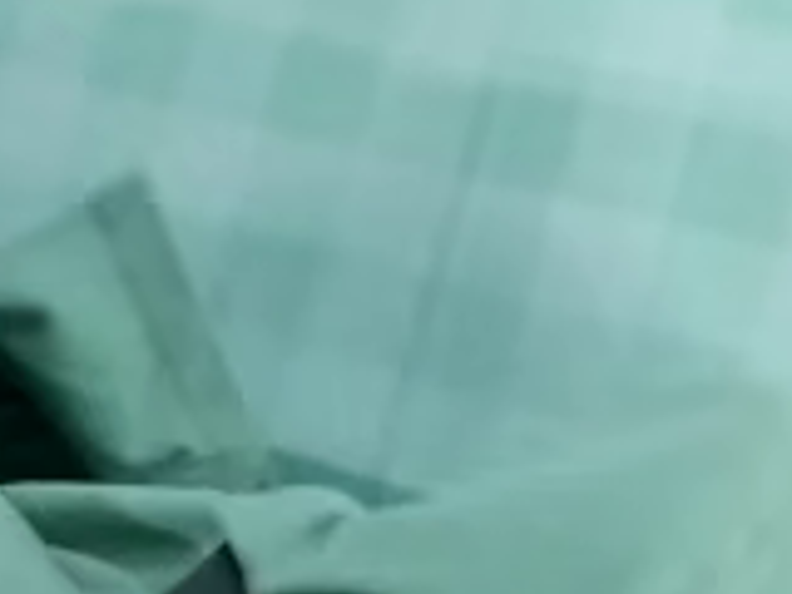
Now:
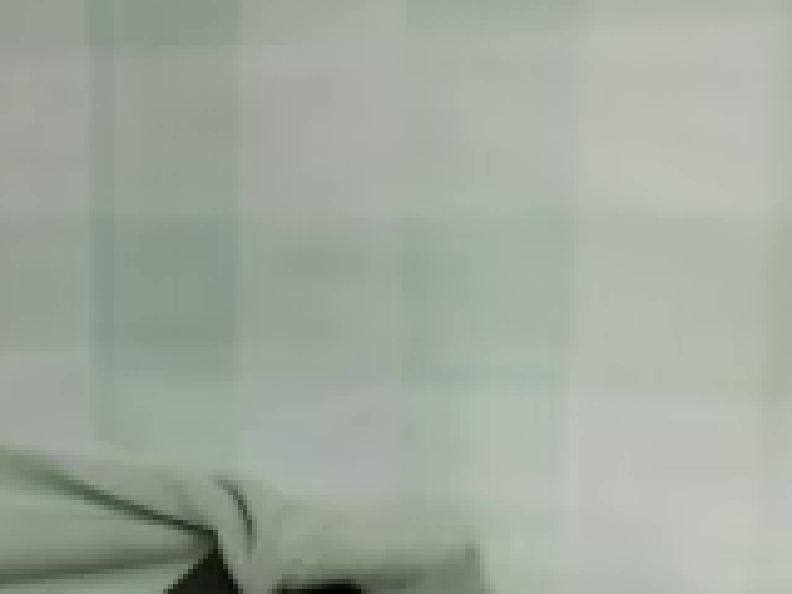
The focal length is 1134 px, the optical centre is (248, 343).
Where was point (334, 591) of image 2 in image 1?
on the gripper
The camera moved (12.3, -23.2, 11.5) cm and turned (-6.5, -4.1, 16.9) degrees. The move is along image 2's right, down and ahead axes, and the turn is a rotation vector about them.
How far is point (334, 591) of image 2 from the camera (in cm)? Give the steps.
Match in image 1: it moves with the camera, so can't triangulate
Depth by eye ≈ 16.8 cm
